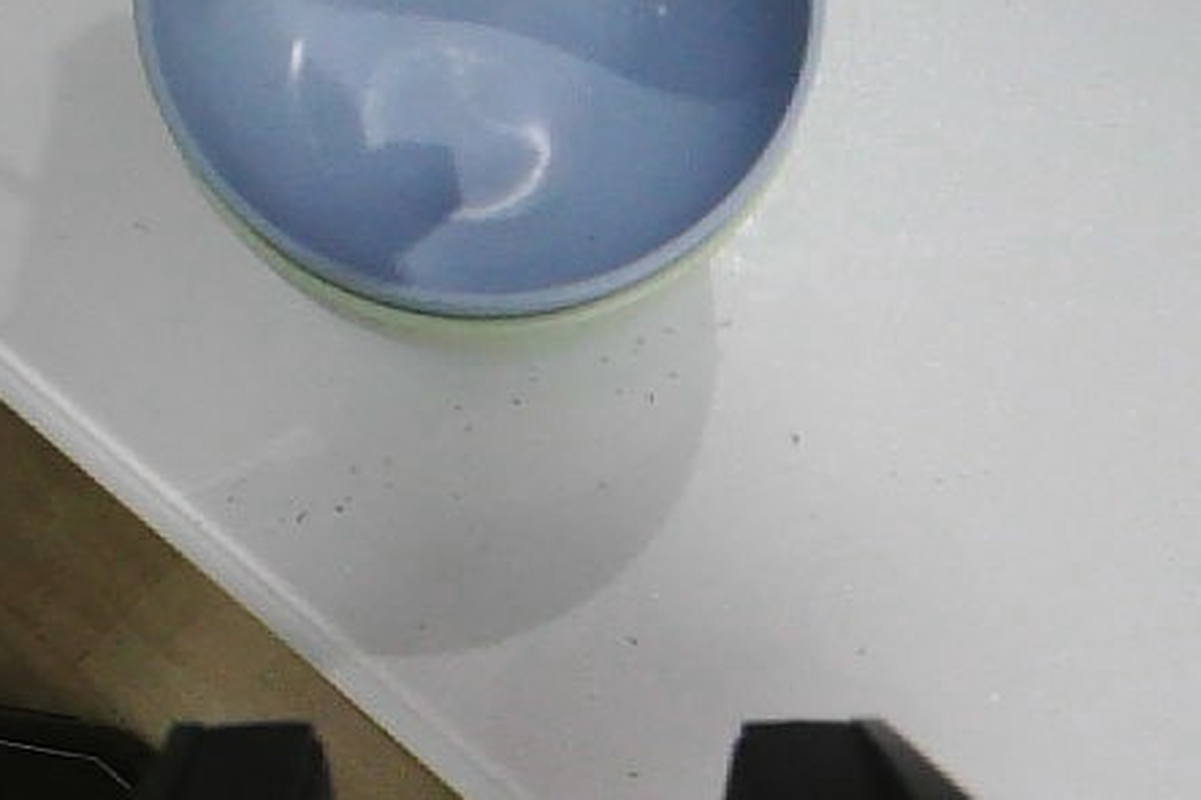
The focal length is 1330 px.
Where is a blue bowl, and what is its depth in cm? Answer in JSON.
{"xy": [486, 77], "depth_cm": 33.1}
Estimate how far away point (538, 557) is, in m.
0.309
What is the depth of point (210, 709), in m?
1.161
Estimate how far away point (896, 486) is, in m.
0.314
